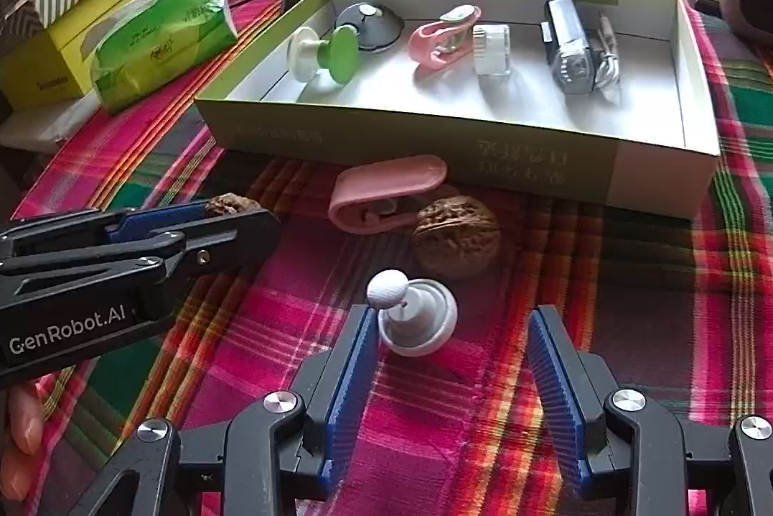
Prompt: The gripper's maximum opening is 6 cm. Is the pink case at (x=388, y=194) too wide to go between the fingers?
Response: No.

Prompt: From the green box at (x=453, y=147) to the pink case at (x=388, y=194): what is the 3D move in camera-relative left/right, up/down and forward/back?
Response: Left by 2 cm, down by 2 cm, back by 1 cm.

